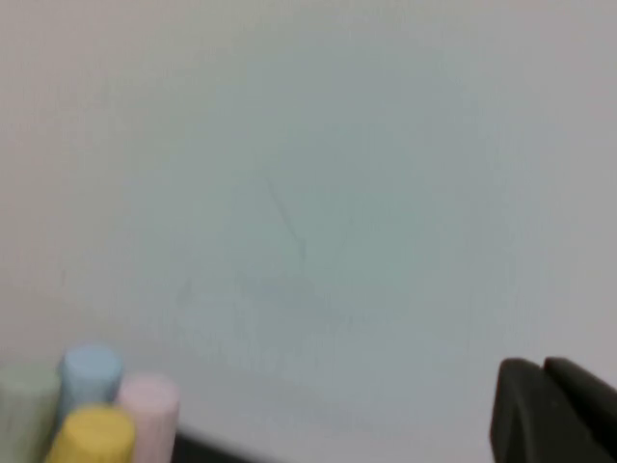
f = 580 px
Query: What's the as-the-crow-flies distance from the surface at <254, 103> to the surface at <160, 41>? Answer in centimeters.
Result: around 12.1 centimeters
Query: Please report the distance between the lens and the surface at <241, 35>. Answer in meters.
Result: around 0.604 meters
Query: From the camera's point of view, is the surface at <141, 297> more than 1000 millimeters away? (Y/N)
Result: N
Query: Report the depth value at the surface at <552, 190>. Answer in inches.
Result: around 23.2 inches
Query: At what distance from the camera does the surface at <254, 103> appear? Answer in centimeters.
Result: around 61.4 centimeters
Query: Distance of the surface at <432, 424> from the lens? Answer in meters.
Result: around 0.670 meters
